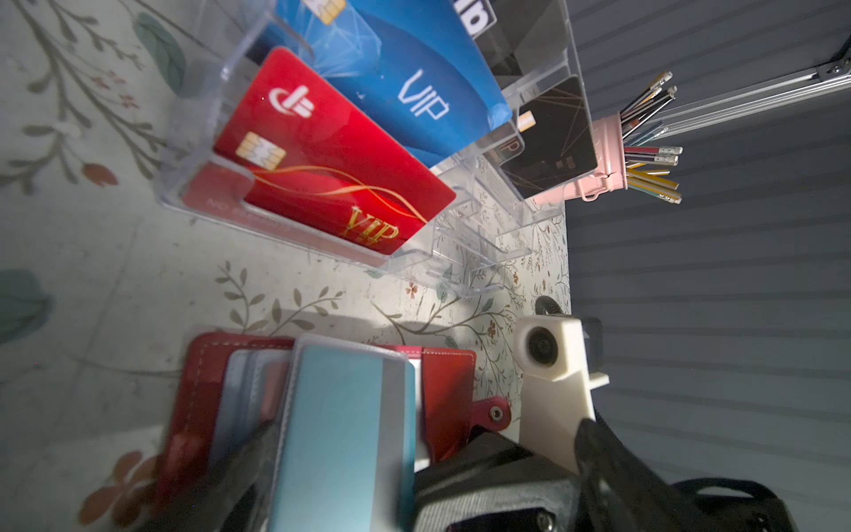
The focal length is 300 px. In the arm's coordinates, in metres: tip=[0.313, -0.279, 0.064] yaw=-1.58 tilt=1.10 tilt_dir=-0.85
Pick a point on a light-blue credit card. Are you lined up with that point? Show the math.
Light-blue credit card: pixel (340, 438)
Where the gripper would land, going straight down: (353, 421)
Offset right in the image ≈ -0.005 m
Offset up in the image ≈ -0.004 m
Image right, in the arm's axes = (cos(yaw), sin(yaw)) = (cos(-1.58), sin(-1.58)) = (-0.009, -1.000)
Image up, in the arm's axes = (-sin(yaw), cos(yaw)) = (1.000, -0.009)
Move = offset right × image right + offset up × image up = -0.005 × (-0.009, -1.000) + (-0.004) × (1.000, -0.009) = (-0.004, 0.005) m
Target = tip + move = (0.313, -0.279) + (-0.004, 0.005) = (0.309, -0.274) m
Length of the move = √((-0.004)² + 0.005²) = 0.006 m
Lined up (within 0.02 m)? 0.006 < 0.02, so yes
